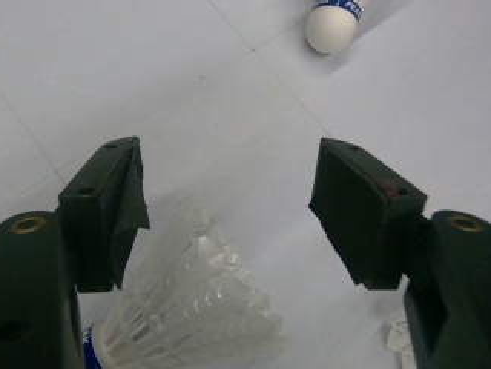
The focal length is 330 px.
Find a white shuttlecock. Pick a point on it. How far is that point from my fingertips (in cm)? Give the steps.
Where the fingertips would meet: pixel (226, 170), depth ≈ 10.8 cm
White shuttlecock: pixel (335, 16), depth ≈ 16.8 cm
Ahead = object depth - fingertip depth = 16.8 - 10.8 = 6.0 cm
Right of the fingertips ≈ 5.8 cm
Down from the fingertips ≈ -8.1 cm
Total distance = sqrt(ahead^2 + right^2 + down^2) = sqrt(6.0^2 + 5.8^2 + (-8.1)^2) = 11.6 cm
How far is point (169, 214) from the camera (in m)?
0.153
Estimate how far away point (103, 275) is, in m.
0.082
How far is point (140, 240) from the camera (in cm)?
14.5
